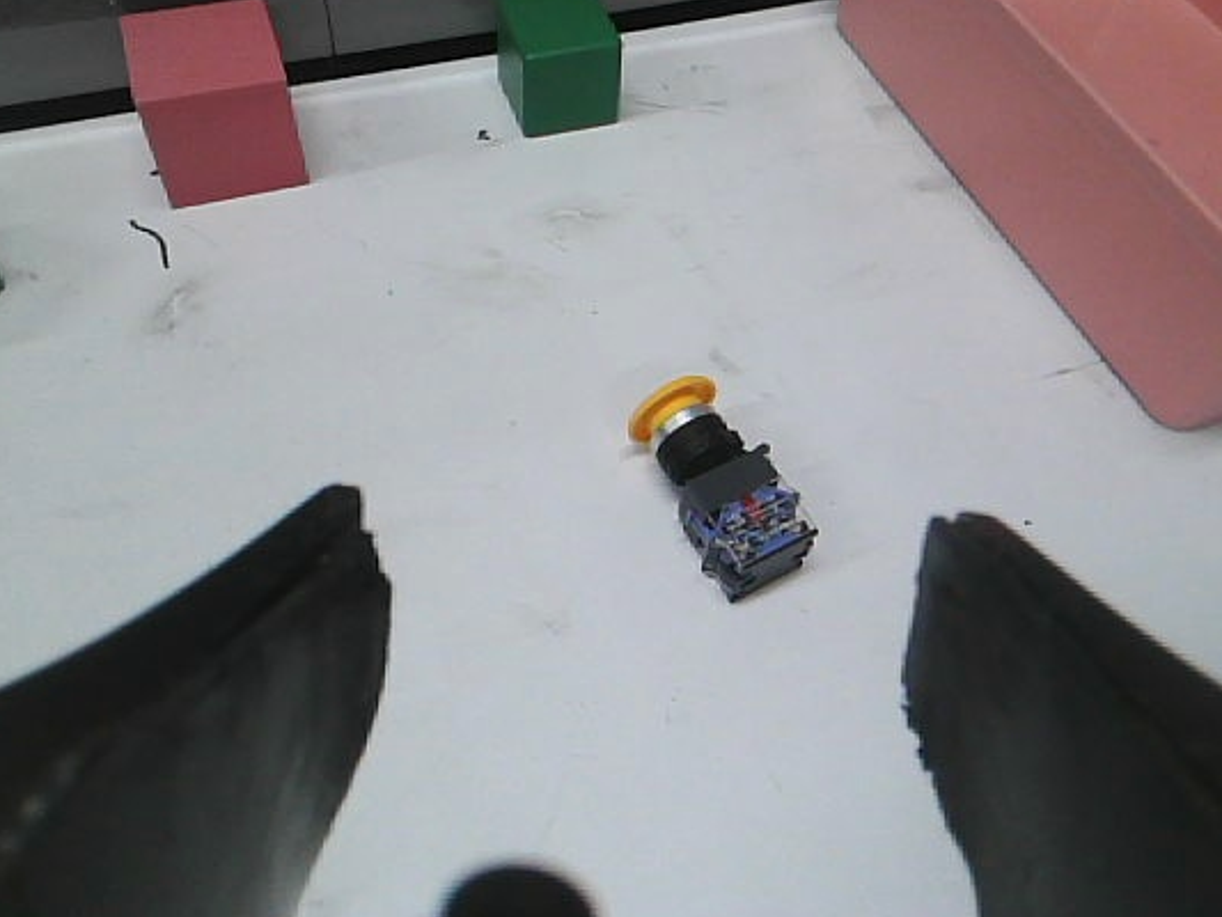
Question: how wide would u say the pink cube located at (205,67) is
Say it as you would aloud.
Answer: six centimetres

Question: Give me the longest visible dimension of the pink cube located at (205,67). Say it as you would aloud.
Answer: eight centimetres

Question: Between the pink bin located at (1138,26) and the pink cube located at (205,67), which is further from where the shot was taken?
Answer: the pink bin

